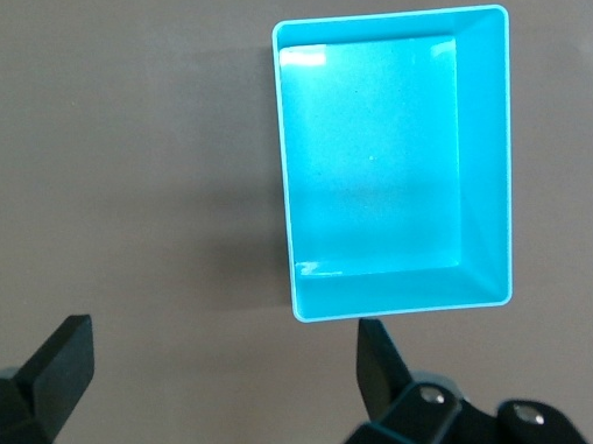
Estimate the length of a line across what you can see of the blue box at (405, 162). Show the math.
Real size ≈ 25.5 cm
Edge pixels: (283, 172), (510, 155)
Size in the image = √((510 − 283)² + (172 − 155)²) = 228 px
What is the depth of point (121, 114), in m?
0.564
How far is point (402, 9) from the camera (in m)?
0.553
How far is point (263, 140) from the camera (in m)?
0.567
